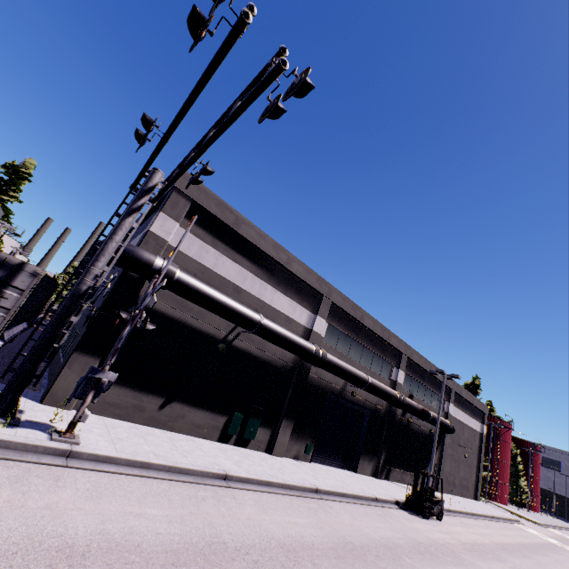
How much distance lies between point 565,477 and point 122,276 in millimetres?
112084

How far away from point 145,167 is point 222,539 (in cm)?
998

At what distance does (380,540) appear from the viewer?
33.5 ft

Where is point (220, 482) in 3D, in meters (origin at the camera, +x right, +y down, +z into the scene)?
(-2.16, 6.72, 9.67)

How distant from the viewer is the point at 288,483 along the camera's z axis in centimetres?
1173

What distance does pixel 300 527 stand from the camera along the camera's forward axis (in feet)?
28.7

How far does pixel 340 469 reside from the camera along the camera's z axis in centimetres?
1939

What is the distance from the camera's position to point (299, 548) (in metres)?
7.47

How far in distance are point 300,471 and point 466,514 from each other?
1764 centimetres

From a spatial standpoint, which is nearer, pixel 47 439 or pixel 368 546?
pixel 47 439

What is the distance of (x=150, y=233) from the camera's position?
12.5 metres

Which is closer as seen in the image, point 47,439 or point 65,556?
point 65,556

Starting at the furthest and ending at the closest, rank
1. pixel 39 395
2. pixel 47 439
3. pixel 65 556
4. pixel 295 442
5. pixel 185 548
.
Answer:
pixel 295 442 > pixel 39 395 > pixel 47 439 > pixel 185 548 > pixel 65 556

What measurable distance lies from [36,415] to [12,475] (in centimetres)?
341

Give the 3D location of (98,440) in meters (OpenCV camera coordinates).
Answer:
(-5.67, 4.75, 8.66)

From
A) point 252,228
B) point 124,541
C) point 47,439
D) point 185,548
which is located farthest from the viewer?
point 252,228

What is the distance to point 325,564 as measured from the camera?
7.19 m

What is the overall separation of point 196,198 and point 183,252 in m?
2.73

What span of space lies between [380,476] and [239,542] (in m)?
19.3

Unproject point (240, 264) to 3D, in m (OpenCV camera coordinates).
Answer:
(-2.40, -1.09, 15.49)

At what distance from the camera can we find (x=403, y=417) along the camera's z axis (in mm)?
24766

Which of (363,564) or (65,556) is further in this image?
(363,564)

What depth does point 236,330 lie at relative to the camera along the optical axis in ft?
49.5
